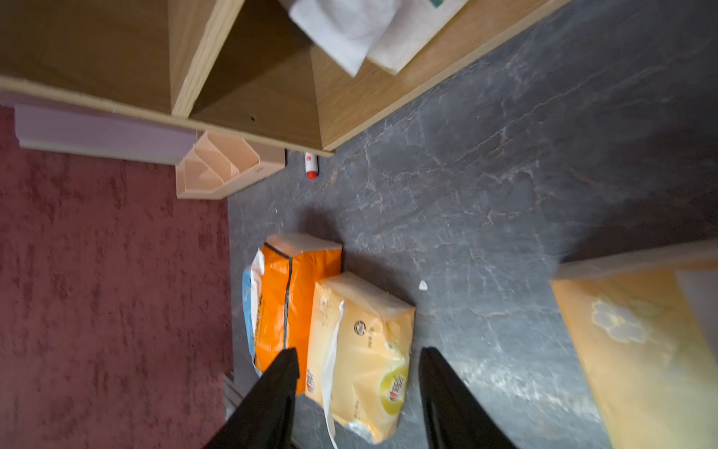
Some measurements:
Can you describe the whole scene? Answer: A grey marbled surface holds several packs in orange and pale yellow, with two dark gripper fingers at the bottom of the view. A wooden unit with open compartments is at the top, with some pale packets or papers in it. A reddish surface fills the left side, and a small pinkish divided tray sits near the wooden unit.
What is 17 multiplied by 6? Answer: 17 multiplied by 6 is 102.
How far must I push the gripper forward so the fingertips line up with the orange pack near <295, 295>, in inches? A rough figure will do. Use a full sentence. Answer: The fingertips would draw even with the orange pack near <295, 295> after a forward move of 6 inches.
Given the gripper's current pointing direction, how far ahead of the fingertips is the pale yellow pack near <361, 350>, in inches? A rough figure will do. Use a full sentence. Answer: The gripper's remaining advance to be level with the pale yellow pack near <361, 350> is 4 inches.
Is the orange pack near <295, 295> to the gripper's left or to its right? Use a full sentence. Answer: For alignment with the orange pack near <295, 295>, the direction of travel is left.
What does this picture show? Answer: It shows a dark gripper over a grey marbled surface with orange and pale yellow packs on it, next to a wooden compartment unit.
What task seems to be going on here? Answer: The gripper seems to be reaching for one of the packs, perhaps to pick it up.
